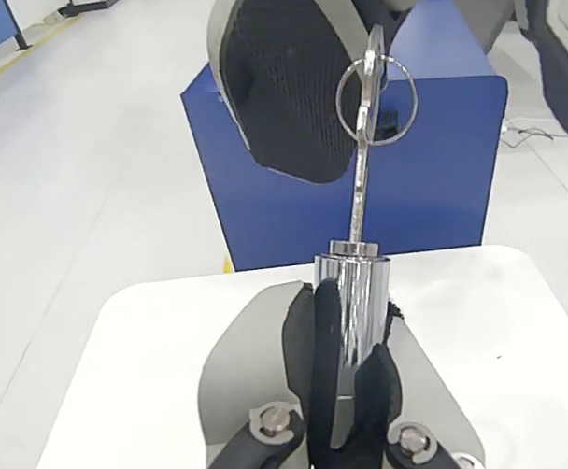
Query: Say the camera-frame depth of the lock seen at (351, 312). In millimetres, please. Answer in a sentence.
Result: The camera sees the lock seen at (351, 312) at a depth of 109 millimetres.
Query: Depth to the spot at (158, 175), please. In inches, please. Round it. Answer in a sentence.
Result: Looking through the camera, the spot at (158, 175) is about 92 inches away.
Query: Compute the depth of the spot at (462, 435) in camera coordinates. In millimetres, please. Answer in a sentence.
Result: The estimated depth of the spot at (462, 435) from the camera is 83 millimetres.
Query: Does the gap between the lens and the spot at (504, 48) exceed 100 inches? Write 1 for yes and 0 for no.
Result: 1
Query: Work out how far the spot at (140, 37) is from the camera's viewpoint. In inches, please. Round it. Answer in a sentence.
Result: From the lens, the spot at (140, 37) is about 176 inches away.
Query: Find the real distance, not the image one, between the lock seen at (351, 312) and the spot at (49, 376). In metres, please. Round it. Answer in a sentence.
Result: The estimated distance from the spot at (49, 376) to the lock seen at (351, 312) is 1.53 metres.
